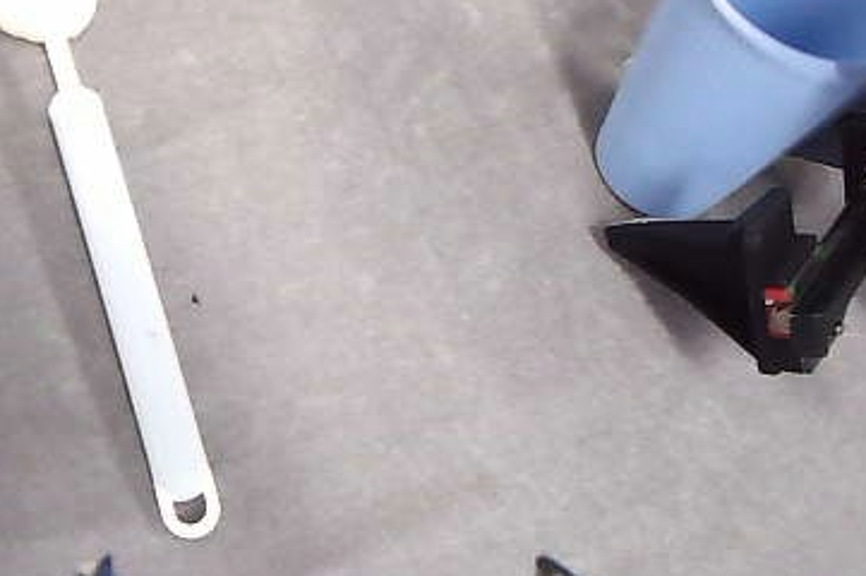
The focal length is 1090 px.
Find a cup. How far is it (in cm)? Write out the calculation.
Position in the image: (737, 66)
Edge pixels: (651, 17), (844, 109)
Size in the image = sqrt((844 - 651)**2 + (109 - 17)**2) = 214 px
Real size ~ 7.4 cm
Depth = focal length * real size / size in the image = 1090 * 7.4 / 214 = 37.7 cm
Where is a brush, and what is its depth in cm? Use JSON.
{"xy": [109, 234], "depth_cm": 37.8}
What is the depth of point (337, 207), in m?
0.420
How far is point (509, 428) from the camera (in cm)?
39.8
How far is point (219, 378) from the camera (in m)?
0.381
